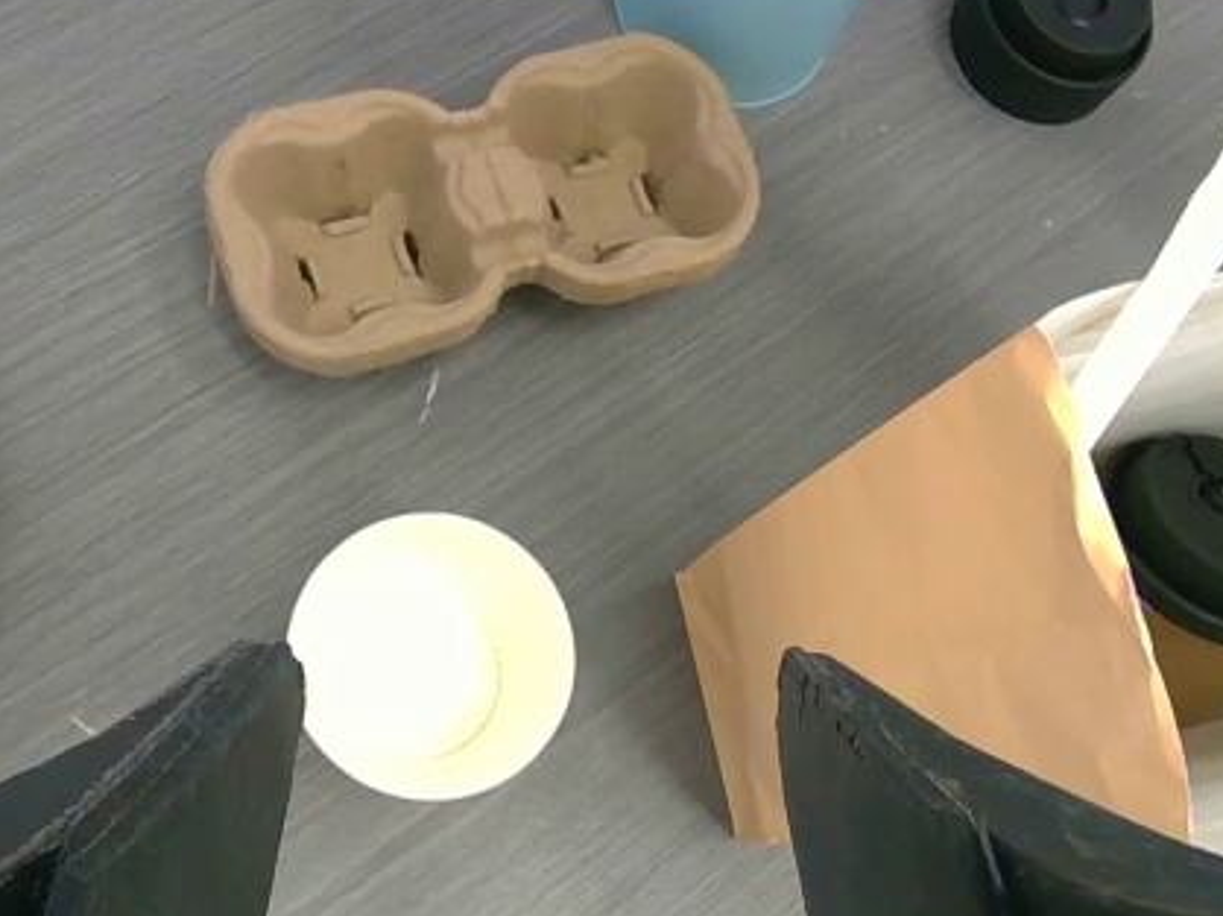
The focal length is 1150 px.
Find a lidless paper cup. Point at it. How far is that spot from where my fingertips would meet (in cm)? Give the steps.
Where the fingertips would meet: at (532, 668), depth ≈ 14.9 cm
Lidless paper cup: at (431, 657), depth ≈ 36.6 cm
Ahead = object depth − fingertip depth = 36.6 − 14.9 = 21.7 cm
Right of the fingertips ≈ -3.7 cm
Down from the fingertips ≈ 2.3 cm
Distance = √(ahead² + right² + down²) = √(21.7² + (-3.7)² + 2.3²) = 22.1 cm
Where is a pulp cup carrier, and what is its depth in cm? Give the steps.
Position in the image: (475, 200)
Edges: (217, 261), (750, 149)
Size in the image = √((750 − 217)² + (261 − 149)²) = 545 px
True size ≈ 21.5 cm
Distance = focal length × true size ÷ size in the image = 1150 × 21.5 ÷ 545 = 45.4 cm
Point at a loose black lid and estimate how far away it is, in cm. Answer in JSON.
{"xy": [1054, 19], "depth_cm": 52.2}
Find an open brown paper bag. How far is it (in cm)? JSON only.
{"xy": [923, 610], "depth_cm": 28.1}
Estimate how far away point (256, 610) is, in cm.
45.0
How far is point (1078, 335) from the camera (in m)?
0.246
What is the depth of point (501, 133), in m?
0.454
